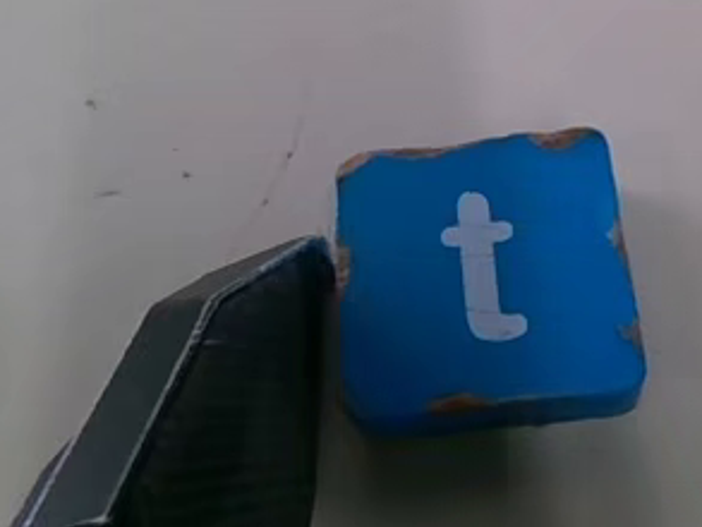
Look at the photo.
<question>Quick one: depth of the surface at (80, 37) in centimeters? Digits only.</question>
<answer>12.8</answer>
<question>Is the gap between the camera and the surface at (34, 202) smaller than 30 centimetres?</question>
<answer>yes</answer>
<question>What's the depth to the surface at (324, 51) in centimeters? Digits only.</question>
<answer>12.3</answer>
<question>How long would a straight line from the surface at (437, 422) to the surface at (674, 235) be in centimeters? Digits only.</question>
<answer>3.6</answer>
